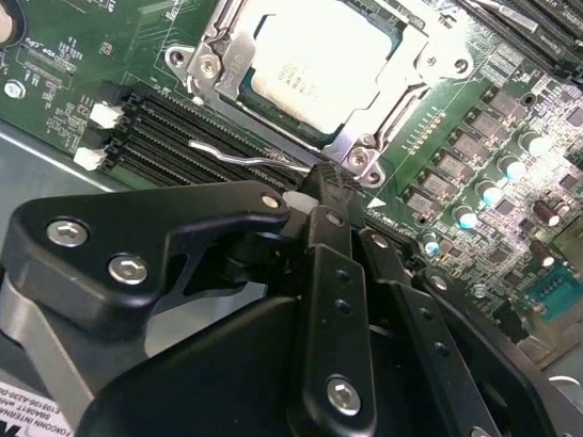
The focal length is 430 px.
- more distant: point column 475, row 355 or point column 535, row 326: Point column 535, row 326.
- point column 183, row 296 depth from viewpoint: 9.8 centimetres.
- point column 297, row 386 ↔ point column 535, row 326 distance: 18.7 centimetres.
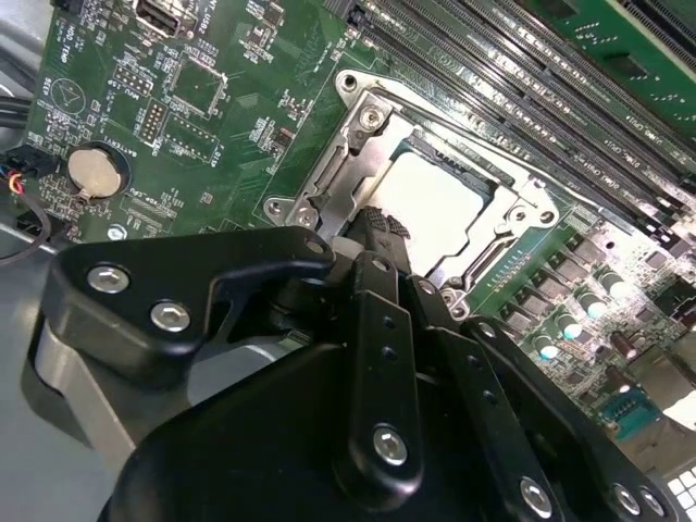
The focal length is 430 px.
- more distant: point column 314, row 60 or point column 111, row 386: Point column 314, row 60.
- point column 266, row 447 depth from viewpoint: 6.1 centimetres.
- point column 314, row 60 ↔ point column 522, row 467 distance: 13.5 centimetres.
